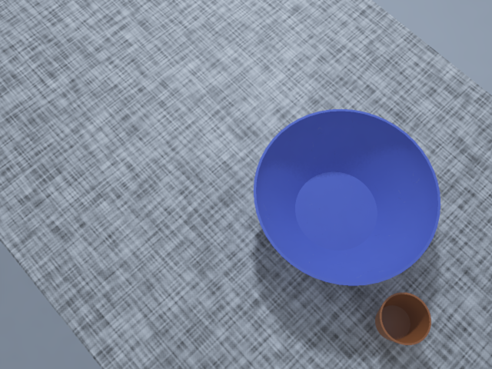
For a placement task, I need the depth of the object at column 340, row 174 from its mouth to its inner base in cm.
around 5.9 cm
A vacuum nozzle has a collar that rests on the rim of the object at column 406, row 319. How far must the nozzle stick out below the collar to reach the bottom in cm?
around 3.9 cm
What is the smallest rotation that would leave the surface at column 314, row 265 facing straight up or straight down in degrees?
around 54°
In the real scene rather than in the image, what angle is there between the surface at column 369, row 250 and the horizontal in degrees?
around 46°
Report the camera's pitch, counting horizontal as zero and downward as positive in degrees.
around 70°
